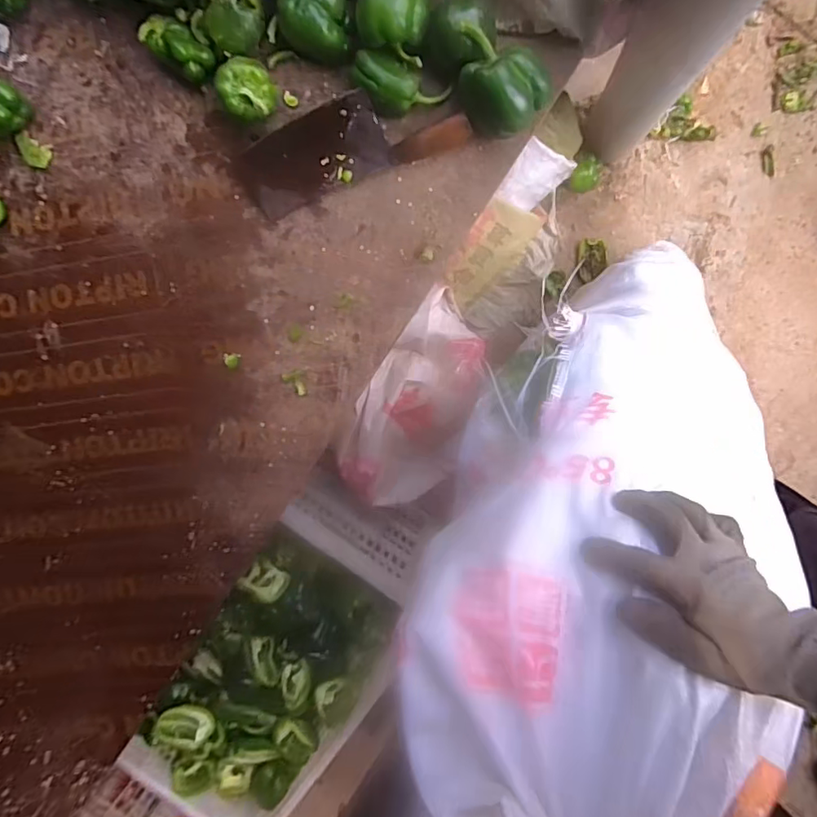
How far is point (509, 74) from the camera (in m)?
0.523
